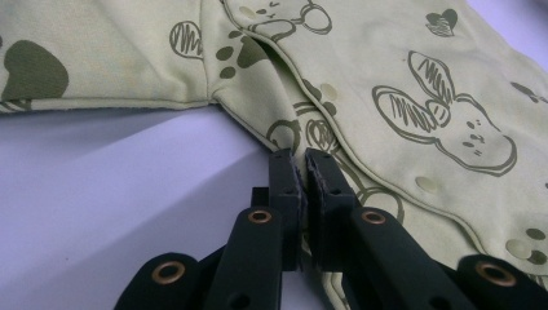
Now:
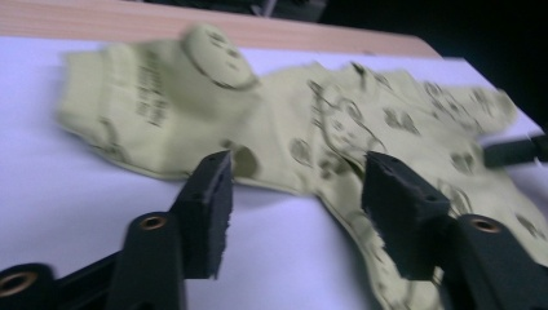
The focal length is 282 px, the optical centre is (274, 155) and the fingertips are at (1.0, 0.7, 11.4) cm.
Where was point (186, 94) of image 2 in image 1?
out of view
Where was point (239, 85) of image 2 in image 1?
out of view
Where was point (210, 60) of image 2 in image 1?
out of view
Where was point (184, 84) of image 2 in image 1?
out of view
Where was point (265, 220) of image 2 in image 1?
[131, 158]
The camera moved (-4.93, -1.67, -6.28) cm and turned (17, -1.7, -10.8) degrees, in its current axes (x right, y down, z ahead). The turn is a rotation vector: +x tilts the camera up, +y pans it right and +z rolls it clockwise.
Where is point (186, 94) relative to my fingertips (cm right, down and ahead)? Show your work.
Same point in image 1: out of view, so can't triangulate
Estimated depth ≈ 16.7 cm
Right of the camera = (x − centre x) × depth / focal length = (186 − 274) × 16.7 / 282 = -5.2 cm
Down from the camera = (y − centre y) × depth / focal length = (94 − 155) × 16.7 / 282 = -3.6 cm
From the fingertips = (right, down, depth) − fingertips = (-5.2, -3.6, 16.7) − (1.0, 0.7, 11.4) = (-6.2, -4.3, 5.3) cm
Between the fingers? no
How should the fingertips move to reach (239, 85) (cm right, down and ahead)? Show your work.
Same point in image 1: out of view, so can't triangulate
Estimated depth ≈ 16.5 cm
Right of the camera = (x − centre x) × depth / focal length = (239 − 274) × 16.5 / 282 = -2.0 cm
Down from the camera = (y − centre y) × depth / focal length = (85 − 155) × 16.5 / 282 = -4.1 cm
From the fingertips = (right, down, depth) − fingertips = (-2.0, -4.1, 16.5) − (1.0, 0.7, 11.4) = (-3.0, -4.8, 5.1) cm
Between the fingers? no
